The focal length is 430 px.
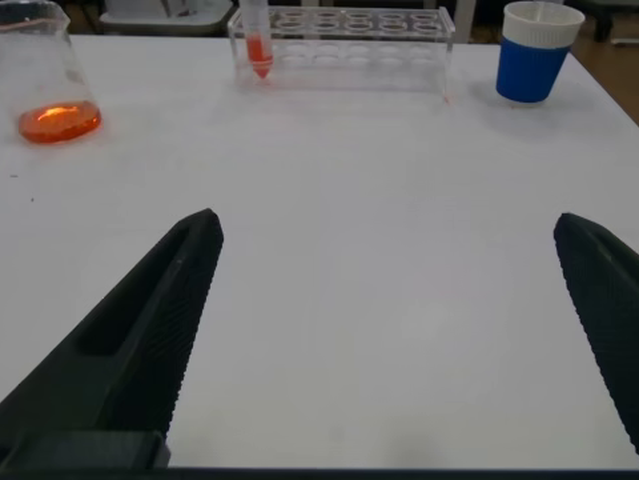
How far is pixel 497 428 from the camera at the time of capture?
0.221m

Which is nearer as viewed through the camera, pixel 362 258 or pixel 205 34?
pixel 362 258

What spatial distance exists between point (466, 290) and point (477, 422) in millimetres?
91

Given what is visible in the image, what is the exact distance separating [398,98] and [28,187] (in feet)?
1.234

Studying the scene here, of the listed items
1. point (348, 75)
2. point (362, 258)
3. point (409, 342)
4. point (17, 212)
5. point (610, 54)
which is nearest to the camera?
point (409, 342)

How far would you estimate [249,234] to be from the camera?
339 mm

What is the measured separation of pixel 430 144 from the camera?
1.380ft

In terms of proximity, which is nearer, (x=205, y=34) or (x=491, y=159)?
(x=491, y=159)

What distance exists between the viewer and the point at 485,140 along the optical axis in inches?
16.66

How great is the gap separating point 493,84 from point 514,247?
0.284 metres

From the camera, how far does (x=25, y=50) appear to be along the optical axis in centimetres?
38.5

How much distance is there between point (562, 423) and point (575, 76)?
473mm

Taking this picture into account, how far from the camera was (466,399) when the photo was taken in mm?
234

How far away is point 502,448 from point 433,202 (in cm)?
20.0

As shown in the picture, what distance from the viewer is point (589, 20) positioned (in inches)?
113.34

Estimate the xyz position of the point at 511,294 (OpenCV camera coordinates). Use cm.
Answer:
(13.2, 3.7, 28.4)

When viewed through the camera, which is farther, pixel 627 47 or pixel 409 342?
pixel 627 47

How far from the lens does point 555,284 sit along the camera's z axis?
0.944 feet

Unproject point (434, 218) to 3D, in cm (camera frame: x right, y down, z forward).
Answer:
(9.3, -1.8, 34.3)

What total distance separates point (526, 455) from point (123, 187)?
1.186ft

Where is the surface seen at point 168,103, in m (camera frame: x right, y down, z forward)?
(-0.167, -0.152, 0.498)

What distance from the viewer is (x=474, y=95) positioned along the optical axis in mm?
493

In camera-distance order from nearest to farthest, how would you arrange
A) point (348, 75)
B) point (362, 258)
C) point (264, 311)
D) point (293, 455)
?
point (293, 455), point (264, 311), point (362, 258), point (348, 75)
